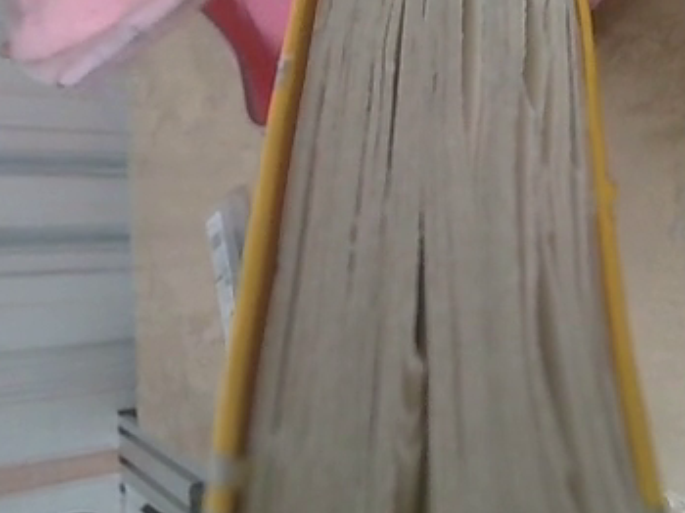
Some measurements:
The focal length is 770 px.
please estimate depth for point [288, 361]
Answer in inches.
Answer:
2.3 in.
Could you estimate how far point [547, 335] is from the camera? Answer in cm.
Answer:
6.1 cm.
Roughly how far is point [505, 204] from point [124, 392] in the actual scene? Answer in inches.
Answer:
29.8 in.
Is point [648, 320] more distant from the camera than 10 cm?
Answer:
Yes.
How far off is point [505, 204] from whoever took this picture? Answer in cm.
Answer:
6.5 cm.
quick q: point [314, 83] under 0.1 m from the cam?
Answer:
Yes.
